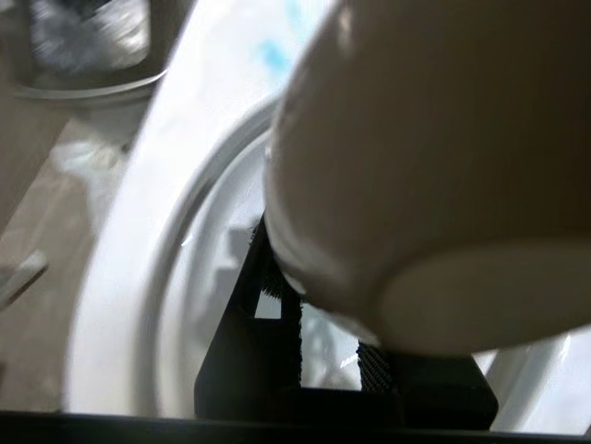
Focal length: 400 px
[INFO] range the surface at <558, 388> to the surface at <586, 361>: 2.8 centimetres
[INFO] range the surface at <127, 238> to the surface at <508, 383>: 30.6 centimetres
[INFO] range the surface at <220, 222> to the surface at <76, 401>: 17.3 centimetres
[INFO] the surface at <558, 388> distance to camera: 28.4 centimetres
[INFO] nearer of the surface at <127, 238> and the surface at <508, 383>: The surface at <127, 238>
